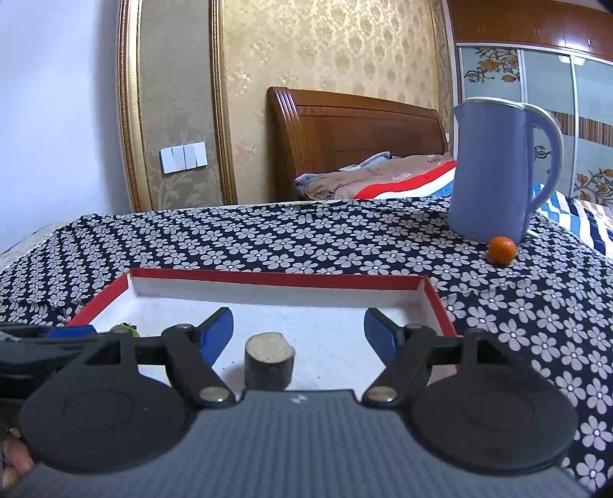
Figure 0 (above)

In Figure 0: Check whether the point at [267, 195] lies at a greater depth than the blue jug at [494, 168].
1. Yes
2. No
1.

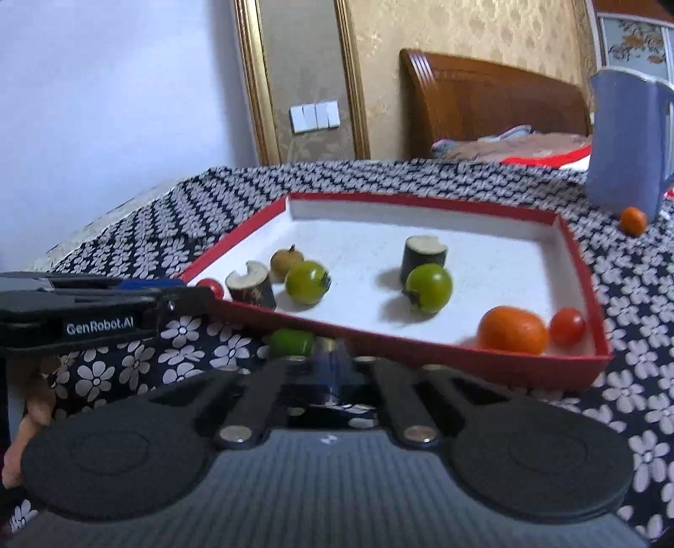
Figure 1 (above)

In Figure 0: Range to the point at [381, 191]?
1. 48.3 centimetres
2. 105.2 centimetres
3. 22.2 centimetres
2.

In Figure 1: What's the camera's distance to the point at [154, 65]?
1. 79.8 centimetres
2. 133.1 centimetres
1.

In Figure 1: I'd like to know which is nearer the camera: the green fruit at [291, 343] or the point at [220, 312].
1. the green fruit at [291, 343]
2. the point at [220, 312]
1.

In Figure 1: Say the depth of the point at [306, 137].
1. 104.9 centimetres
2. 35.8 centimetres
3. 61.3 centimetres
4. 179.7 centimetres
1.

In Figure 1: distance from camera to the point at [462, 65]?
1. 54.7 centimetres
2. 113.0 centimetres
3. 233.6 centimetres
2.

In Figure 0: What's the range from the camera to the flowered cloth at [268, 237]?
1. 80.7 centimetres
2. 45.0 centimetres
2.

